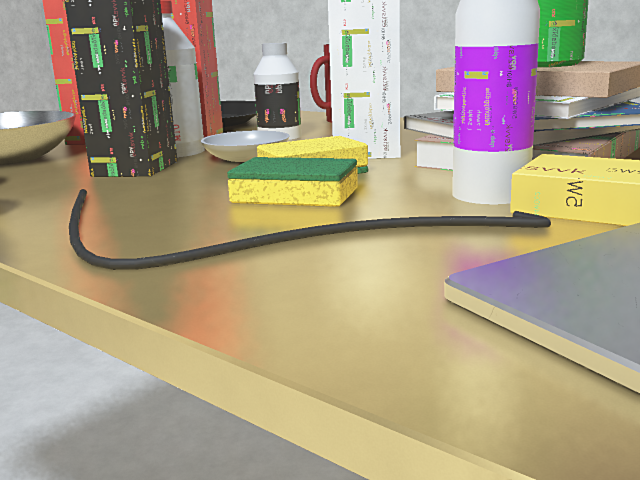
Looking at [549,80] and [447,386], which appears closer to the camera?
[447,386]

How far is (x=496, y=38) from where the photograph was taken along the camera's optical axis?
481mm

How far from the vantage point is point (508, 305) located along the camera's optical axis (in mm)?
310

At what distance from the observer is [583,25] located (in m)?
0.640

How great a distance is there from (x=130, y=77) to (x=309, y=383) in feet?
1.474

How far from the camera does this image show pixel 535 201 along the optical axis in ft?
1.574

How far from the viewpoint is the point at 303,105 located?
344.1 cm

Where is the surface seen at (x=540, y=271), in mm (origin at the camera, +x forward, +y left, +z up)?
(349, -112, -16)

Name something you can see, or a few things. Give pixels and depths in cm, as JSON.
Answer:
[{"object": "bottle", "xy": [277, 92], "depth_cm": 81.3}]

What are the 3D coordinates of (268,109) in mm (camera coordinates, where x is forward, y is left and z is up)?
(821, 62, 156)

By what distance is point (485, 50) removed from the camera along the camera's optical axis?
48.6 centimetres

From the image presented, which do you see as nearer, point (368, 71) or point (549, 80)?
point (549, 80)

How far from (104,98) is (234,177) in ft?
0.618

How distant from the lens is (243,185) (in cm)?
54.4

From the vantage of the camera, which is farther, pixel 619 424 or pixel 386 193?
pixel 386 193

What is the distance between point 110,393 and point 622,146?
4.437 ft

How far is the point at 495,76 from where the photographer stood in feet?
1.603

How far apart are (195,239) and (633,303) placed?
276mm
